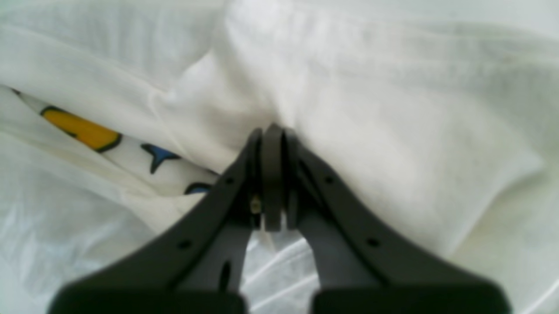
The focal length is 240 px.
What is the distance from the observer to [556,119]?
116mm

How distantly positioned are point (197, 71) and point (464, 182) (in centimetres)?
15.0

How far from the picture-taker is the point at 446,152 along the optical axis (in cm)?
12.4

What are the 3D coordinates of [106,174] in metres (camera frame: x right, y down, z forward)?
(-0.097, 0.009, 0.133)

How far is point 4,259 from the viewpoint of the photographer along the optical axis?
0.498 ft

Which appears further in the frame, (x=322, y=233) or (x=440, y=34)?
(x=440, y=34)

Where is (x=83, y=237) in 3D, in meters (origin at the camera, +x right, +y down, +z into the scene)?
(-0.110, 0.045, 0.133)

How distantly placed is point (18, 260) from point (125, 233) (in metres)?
0.083

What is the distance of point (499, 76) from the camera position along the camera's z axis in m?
0.122

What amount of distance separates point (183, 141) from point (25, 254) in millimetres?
122

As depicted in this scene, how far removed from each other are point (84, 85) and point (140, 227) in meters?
0.087

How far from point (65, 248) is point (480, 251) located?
22.4 centimetres

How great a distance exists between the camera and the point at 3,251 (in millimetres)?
151

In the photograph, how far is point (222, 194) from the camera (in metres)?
0.077

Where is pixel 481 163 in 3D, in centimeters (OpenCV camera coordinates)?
(10.3, 0.3, 12.2)

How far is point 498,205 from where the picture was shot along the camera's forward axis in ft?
0.406

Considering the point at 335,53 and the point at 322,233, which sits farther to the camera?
the point at 335,53

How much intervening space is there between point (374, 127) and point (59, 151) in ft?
0.589

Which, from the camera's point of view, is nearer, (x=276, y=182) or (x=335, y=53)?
(x=276, y=182)

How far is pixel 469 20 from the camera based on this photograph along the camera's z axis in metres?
0.127

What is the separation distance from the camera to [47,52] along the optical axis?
0.140m
